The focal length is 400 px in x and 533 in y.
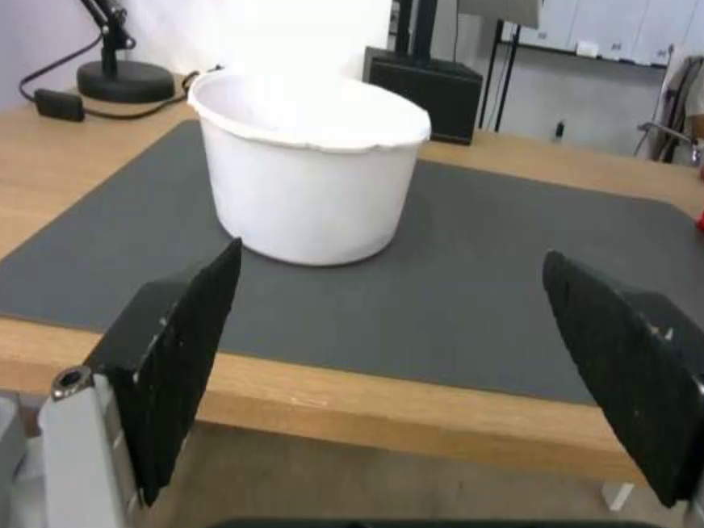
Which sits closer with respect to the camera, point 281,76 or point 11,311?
point 11,311

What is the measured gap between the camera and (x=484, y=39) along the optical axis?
2712 millimetres

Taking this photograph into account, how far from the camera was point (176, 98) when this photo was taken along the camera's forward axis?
0.700 metres

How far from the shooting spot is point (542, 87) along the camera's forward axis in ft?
9.624

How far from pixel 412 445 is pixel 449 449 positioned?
25 millimetres

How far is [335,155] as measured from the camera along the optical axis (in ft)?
1.010

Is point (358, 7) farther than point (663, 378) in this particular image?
Yes

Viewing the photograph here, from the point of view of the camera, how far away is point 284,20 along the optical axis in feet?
2.607

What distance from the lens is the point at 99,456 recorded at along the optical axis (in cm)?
6.4

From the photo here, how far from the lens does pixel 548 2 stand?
256.4 centimetres

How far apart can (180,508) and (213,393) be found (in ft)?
3.090

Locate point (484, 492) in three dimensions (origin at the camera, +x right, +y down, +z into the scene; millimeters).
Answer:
(397, 513, 1155)

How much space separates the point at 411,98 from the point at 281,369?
51.6 centimetres

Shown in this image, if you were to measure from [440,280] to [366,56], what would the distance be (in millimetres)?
457

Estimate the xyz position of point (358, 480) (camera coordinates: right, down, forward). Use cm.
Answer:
(2.0, 47.3, 113.5)

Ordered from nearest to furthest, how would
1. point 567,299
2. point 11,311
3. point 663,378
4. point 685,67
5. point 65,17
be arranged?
point 663,378
point 567,299
point 11,311
point 65,17
point 685,67

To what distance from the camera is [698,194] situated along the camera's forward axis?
2.345ft

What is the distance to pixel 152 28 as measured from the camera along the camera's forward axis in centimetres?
80.4

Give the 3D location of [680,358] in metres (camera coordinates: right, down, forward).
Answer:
(0.066, 0.014, 0.077)

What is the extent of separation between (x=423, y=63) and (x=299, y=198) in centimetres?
48.1

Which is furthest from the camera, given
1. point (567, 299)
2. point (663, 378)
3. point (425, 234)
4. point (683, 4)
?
point (683, 4)

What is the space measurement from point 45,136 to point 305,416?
0.478 m

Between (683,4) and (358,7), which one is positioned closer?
(358,7)
